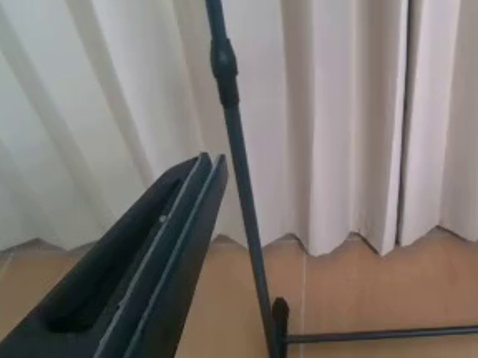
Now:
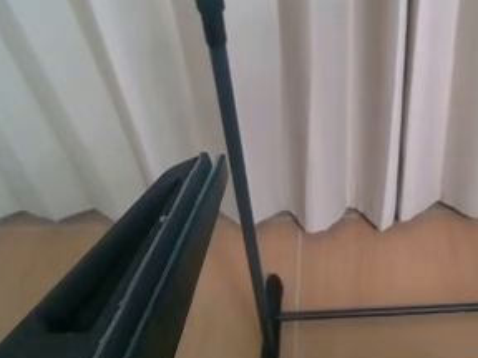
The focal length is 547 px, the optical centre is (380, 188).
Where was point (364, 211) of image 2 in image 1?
[366, 235]
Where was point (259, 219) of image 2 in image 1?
[266, 243]
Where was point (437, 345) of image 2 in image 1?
out of view
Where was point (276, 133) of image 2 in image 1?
[282, 164]
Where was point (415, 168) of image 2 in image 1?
[415, 196]
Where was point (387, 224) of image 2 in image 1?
[388, 249]
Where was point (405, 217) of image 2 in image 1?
[406, 242]
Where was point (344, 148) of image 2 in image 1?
[346, 177]
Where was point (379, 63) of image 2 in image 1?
[380, 101]
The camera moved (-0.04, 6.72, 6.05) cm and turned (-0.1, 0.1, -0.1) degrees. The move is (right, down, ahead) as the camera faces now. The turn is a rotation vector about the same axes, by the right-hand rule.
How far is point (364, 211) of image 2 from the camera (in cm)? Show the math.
In image 1: (366, 235)
Lens distortion: small
Without the rotation = (366, 235) rotated by (0.1, -0.1, 0.1) degrees = (365, 234)
Shift in y = 234 − 211 = 23 px
Pixels from centre = 234 − 188 = 46 px
Depth = (focal length × move down − pixels from centre × move ahead) ÷ shift = (547 × 6.72 − 46 × 6.05) ÷ 23 = (3675.84 − 278.3) ÷ 23 = 3397.54 ÷ 23 = 147.7 cm
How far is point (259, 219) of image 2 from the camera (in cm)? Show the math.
In image 1: (266, 243)
Lens distortion: small
Without the rotation = (266, 243) rotated by (0.1, -0.1, 0.1) degrees = (265, 242)
Shift in y = 242 − 219 = 23 px
Pixels from centre = 242 − 188 = 54 px
Depth = (focal length × move down − pixels from centre × move ahead) ÷ shift = (547 × 6.72 − 54 × 6.05) ÷ 23 = (3675.84 − 326.7) ÷ 23 = 3349.14 ÷ 23 = 145.6 cm
